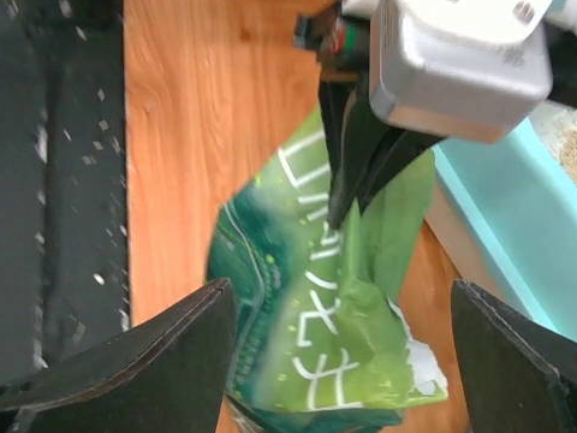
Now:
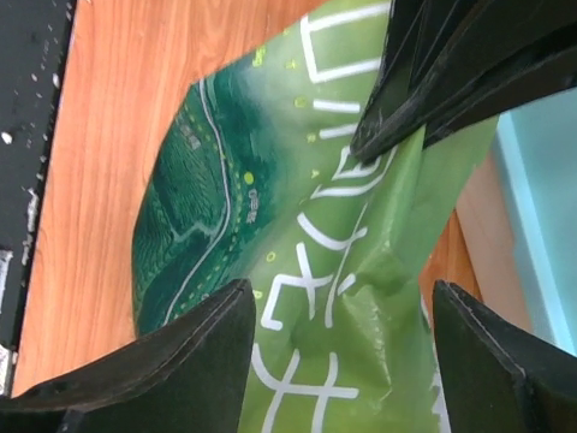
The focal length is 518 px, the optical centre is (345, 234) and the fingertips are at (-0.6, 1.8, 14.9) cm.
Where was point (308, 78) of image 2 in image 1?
[291, 185]
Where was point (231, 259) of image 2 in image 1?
[269, 314]
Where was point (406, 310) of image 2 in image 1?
[379, 310]
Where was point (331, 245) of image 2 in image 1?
[329, 286]
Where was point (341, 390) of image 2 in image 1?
[349, 365]
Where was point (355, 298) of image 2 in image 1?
[343, 311]
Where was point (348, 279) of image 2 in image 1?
[337, 302]
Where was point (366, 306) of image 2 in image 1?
[350, 313]
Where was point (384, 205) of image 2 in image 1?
[346, 252]
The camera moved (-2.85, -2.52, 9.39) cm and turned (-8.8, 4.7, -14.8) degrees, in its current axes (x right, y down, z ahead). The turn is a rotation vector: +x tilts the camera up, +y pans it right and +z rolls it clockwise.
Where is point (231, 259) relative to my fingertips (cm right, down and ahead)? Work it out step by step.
In image 1: (269, 314)
Lens distortion: small
Without the rotation = (269, 314) rotated by (8.8, -4.7, 14.8) degrees = (218, 208)
Parallax in y = 208 - 259 = -51 px
Pixels from centre = 208 - 234 = -26 px
Depth = (focal length * move down - pixels from centre * move ahead) / parallax = (518 * (-2.52) - (-26) * 9.39) / (-51) = (-1305.36 - (-244.14)) / (-51) = -1061.22 / (-51) = 20.8 cm
Right of the camera = (x - centre x) * depth / focal length = (231 - 345) * 20.8 / 518 = -4.6 cm
Down from the camera = (y - centre y) * depth / focal length = (259 - 234) * 20.8 / 518 = 1.0 cm
From the fingertips = (right, down, depth) - fingertips = (-4.6, 1.0, 20.8) - (-0.6, 1.8, 14.9) = (-4.0, -0.8, 5.9) cm
Would closing now pinch that exact spot? no
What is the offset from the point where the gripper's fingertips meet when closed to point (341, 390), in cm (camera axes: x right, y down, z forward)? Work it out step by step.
In image 1: (349, 365)
Lens distortion: small
Without the rotation = (349, 365) rotated by (8.8, -4.7, 14.8) degrees = (284, 276)
Parallax in y = 276 - 390 = -114 px
Pixels from centre = 276 - 234 = 42 px
Depth = (focal length * move down - pixels from centre * move ahead) / parallax = (518 * (-2.52) - 42 * 9.39) / (-114) = (-1305.36 - 394.38) / (-114) = -1699.74 / (-114) = 14.9 cm
Right of the camera = (x - centre x) * depth / focal length = (341 - 345) * 14.9 / 518 = -0.1 cm
Down from the camera = (y - centre y) * depth / focal length = (390 - 234) * 14.9 / 518 = 4.5 cm
From the fingertips = (right, down, depth) - fingertips = (-0.1, 4.5, 14.9) - (-0.6, 1.8, 14.9) = (0.5, 2.7, 0.0) cm
Would closing now pinch that exact spot? maybe
